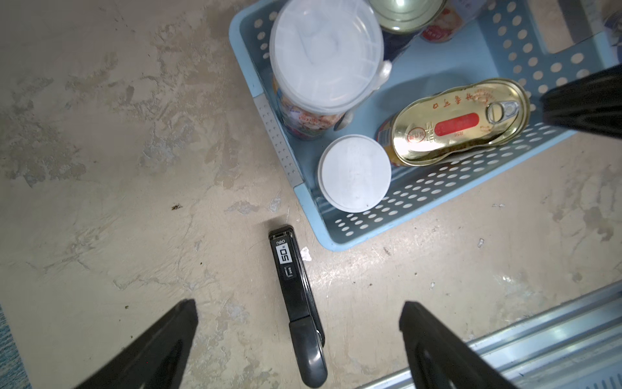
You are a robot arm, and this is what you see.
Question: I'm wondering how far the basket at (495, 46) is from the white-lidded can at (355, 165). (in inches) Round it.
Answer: about 9 inches

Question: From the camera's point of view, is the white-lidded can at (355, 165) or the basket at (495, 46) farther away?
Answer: the basket

